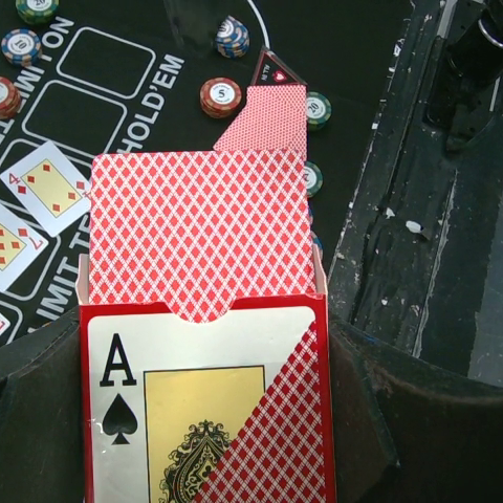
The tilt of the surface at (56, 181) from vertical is 90°.
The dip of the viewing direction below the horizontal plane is 71°.
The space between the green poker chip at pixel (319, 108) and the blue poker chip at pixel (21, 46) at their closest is 292 mm.
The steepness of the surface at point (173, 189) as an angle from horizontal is 4°.
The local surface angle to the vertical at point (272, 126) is 80°.
